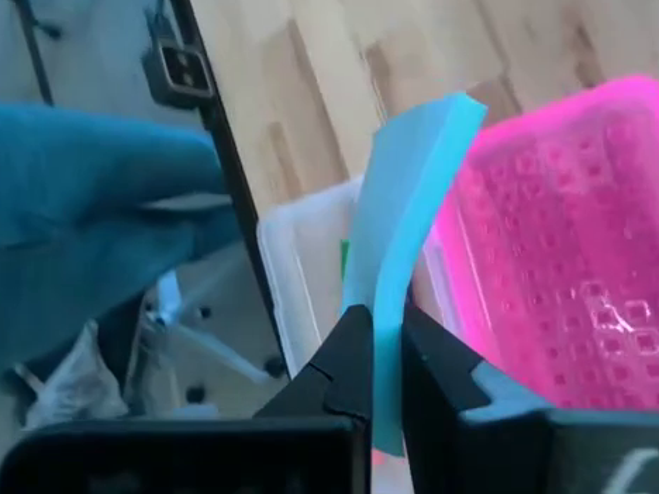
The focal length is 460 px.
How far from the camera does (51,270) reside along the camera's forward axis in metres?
0.668

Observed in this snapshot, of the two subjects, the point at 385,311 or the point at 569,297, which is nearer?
the point at 385,311

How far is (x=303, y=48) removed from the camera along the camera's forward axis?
0.358 meters

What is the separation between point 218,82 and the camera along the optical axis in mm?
405

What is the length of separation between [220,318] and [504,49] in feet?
4.212

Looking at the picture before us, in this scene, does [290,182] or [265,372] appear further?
[265,372]

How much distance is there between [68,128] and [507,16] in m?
0.636

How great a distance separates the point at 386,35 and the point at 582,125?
14.6 centimetres

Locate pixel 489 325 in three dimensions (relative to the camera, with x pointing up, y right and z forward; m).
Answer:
(-0.052, 0.106, 0.299)

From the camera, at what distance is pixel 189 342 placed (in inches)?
59.00

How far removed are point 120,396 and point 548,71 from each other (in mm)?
1005

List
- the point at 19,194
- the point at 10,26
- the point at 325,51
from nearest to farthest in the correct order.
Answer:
1. the point at 325,51
2. the point at 19,194
3. the point at 10,26

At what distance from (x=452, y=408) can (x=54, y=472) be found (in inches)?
1.81

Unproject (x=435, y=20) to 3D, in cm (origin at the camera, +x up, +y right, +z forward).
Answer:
(15.2, 7.2, 30.4)

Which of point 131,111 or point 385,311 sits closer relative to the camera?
point 385,311

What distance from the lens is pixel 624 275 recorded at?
255 mm

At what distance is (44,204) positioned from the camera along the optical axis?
0.641 meters

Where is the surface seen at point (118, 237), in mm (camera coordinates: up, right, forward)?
(16, -345, 753)

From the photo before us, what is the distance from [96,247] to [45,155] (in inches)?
6.06

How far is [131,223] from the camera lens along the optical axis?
78.1 cm

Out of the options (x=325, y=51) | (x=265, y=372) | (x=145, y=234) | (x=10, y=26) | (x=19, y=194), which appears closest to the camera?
(x=325, y=51)

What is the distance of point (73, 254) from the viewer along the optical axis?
0.691 metres

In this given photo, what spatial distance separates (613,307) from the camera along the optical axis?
0.260 m
